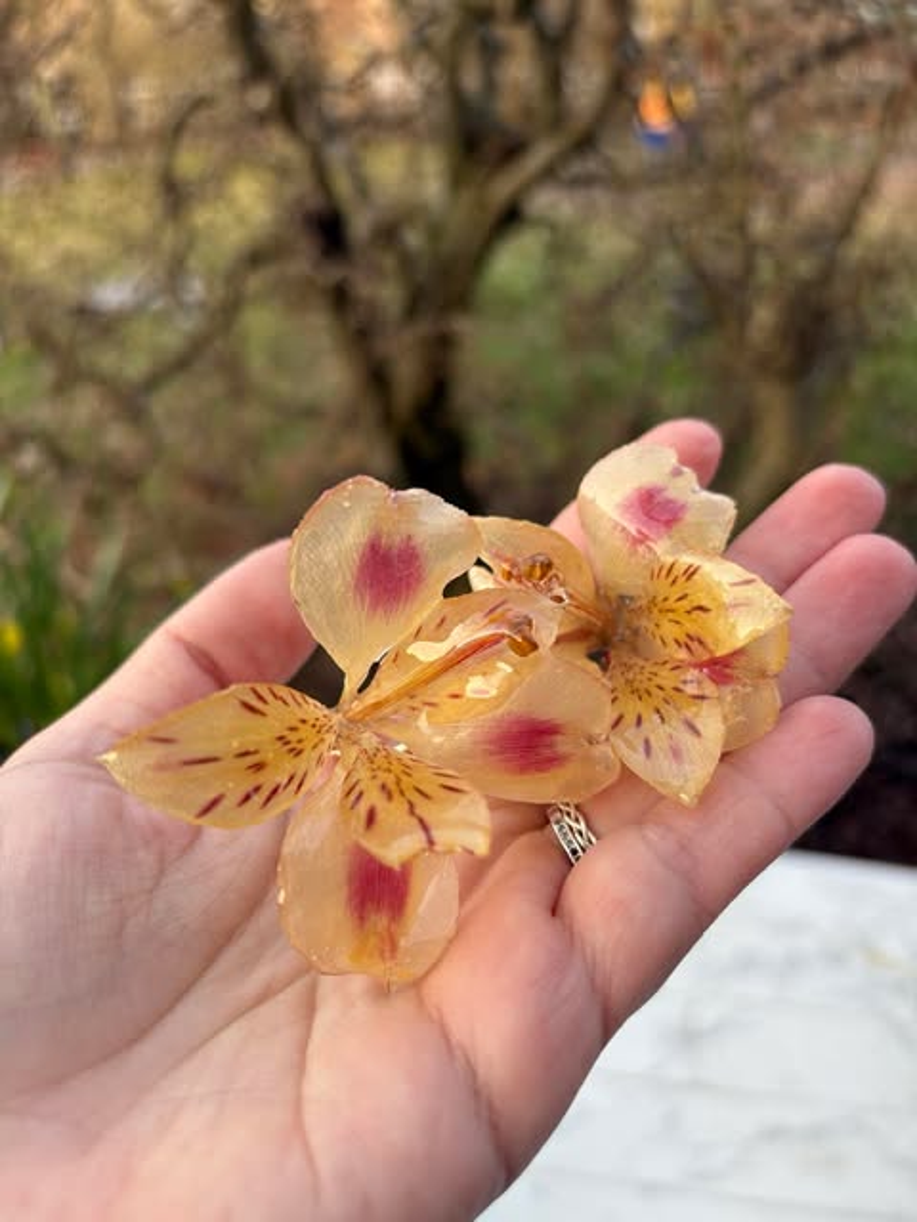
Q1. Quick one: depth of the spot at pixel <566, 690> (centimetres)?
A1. 29.9

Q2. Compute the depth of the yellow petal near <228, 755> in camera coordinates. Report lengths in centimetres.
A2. 28.8

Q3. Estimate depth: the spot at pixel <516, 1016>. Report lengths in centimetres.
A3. 28.2

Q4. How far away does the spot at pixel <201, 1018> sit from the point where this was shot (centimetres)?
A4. 30.7

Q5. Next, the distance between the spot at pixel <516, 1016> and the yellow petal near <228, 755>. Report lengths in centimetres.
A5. 5.2

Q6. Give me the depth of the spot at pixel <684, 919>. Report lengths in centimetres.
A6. 29.6

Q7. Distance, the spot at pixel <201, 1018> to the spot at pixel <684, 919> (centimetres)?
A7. 7.1

